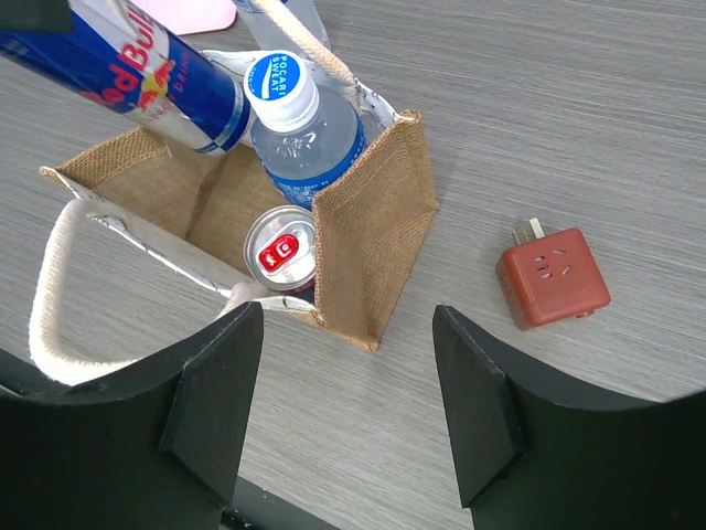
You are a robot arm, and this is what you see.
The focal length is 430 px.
If I'm looking through this camera, how far away is the point at column 594, row 61, in m? Tell me briefly.
Answer: 0.376 m.
Which object, the point at column 295, row 243 or the point at column 335, row 358, has more distance to the camera? Answer in a sentence.
Answer: The point at column 335, row 358 is more distant.
At what distance from the camera does the point at column 285, row 413 appear, in m? Tell me briefly.
Answer: Close to 0.362 m.
From the point at column 538, row 93, how far is the point at column 162, row 512, in m? Answer in a sentence.
Answer: They're about 0.411 m apart.
how far away is the point at column 594, row 61 from the point at column 295, row 243
I need it in m. Tell me briefly.
Answer: Roughly 0.323 m in a straight line.
Is the point at column 115, row 200 less than 0.2 m away from where the picture was taken? (yes/no)
Answer: no
